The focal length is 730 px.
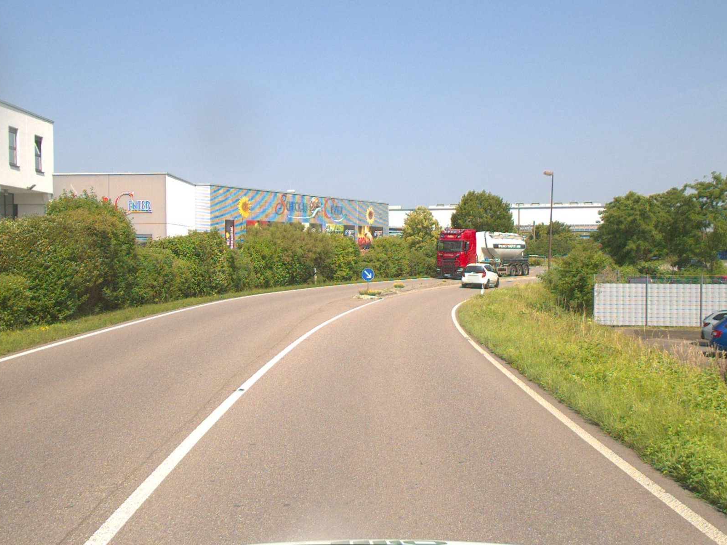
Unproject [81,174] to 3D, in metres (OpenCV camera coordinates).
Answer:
(-18.46, -6.13, 47.64)

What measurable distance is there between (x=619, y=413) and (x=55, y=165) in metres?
47.2

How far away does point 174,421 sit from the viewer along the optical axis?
281 inches

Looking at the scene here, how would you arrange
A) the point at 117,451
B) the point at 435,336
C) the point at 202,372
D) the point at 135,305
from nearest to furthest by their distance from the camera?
the point at 117,451, the point at 202,372, the point at 435,336, the point at 135,305

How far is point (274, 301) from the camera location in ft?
96.9

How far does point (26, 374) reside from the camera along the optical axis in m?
9.90

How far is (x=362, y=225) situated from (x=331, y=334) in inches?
2325

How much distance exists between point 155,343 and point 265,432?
770cm

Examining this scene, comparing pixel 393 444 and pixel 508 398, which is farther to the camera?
pixel 508 398

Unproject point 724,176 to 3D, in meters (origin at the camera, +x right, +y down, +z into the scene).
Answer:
(31.85, -8.06, 65.34)

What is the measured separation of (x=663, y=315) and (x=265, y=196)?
35027mm

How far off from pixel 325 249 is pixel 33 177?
60.6 feet

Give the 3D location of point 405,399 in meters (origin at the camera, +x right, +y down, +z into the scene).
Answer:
(0.51, 1.45, 8.79)

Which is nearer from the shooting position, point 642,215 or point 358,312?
point 358,312

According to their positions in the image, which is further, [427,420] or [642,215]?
[642,215]

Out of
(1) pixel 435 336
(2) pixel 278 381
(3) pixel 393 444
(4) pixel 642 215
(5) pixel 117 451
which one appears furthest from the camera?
(4) pixel 642 215

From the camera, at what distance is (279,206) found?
208ft

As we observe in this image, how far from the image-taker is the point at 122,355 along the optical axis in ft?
39.7

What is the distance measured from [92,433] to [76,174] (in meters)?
44.7

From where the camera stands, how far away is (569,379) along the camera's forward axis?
9.58 meters

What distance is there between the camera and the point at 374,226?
256 ft

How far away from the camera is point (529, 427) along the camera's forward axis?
292 inches

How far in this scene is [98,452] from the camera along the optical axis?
19.7 feet
